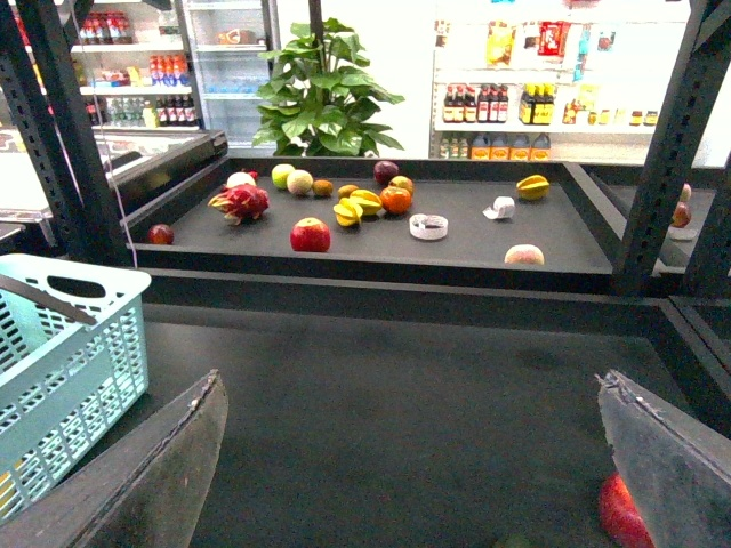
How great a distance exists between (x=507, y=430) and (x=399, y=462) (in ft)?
0.51

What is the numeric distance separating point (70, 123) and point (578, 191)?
1.23 meters

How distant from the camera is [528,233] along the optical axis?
3.779 feet

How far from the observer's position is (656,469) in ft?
0.27

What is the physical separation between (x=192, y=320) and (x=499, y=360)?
0.56 meters

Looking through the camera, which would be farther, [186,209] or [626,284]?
[186,209]

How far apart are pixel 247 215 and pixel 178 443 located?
1.22 meters

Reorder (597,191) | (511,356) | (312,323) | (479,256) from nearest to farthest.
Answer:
(511,356), (312,323), (479,256), (597,191)

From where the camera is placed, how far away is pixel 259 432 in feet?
2.04

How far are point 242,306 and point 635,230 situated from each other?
70.1 centimetres

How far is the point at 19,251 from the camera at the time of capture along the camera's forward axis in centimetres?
90.1

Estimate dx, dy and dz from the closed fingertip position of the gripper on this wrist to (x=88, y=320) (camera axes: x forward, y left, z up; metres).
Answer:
(0.407, 0.320, -0.023)

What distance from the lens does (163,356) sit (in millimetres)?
760

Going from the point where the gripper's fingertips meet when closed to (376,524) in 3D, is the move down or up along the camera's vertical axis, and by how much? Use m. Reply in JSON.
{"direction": "down", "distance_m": 0.253}

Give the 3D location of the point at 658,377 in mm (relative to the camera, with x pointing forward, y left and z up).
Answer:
(689, -447, -149)

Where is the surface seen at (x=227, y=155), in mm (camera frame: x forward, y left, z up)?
(1608, 490, 440)

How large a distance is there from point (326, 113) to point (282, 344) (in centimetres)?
182.7

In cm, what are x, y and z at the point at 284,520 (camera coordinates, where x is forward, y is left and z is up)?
(51.5, 9.3, -27.4)

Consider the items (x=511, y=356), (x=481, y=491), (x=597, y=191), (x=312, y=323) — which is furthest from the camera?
(x=597, y=191)

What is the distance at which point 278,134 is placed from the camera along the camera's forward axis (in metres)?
2.38

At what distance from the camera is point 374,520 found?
514 mm

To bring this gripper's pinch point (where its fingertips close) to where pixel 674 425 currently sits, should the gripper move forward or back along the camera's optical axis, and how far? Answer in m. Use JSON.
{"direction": "back", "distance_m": 0.022}

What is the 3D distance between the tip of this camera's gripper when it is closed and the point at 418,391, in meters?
0.60

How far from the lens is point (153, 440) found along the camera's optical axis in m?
0.08

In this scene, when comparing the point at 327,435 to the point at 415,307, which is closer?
the point at 327,435

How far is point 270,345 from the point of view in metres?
0.78
